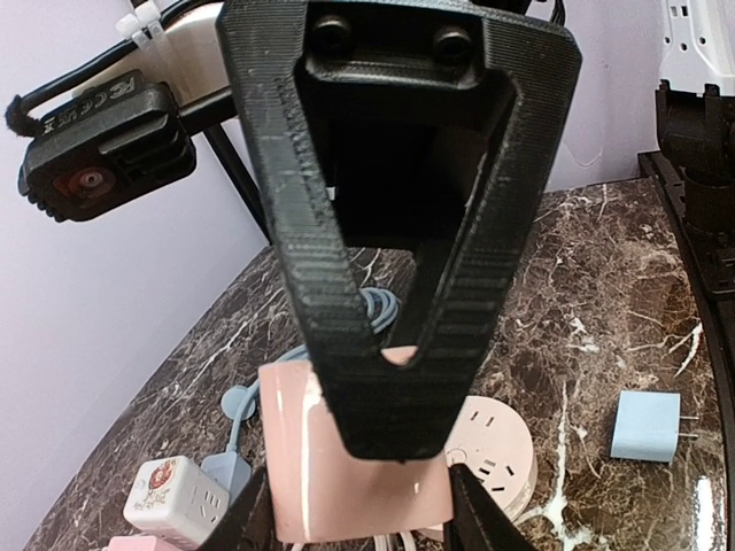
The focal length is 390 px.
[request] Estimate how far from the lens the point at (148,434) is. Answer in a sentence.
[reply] Relative to the camera, the point at (148,434) sits at a depth of 440 mm.
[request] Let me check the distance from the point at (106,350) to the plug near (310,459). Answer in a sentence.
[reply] Measured point to point, the point at (106,350) and the plug near (310,459) are 610 mm apart.
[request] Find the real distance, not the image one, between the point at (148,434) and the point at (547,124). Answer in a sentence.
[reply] A string stretched from the point at (148,434) to the point at (547,124) would measure 543 mm.
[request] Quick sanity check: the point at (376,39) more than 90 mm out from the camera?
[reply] No
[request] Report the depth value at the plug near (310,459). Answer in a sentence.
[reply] The plug near (310,459) lies at roughly 77 mm from the camera.
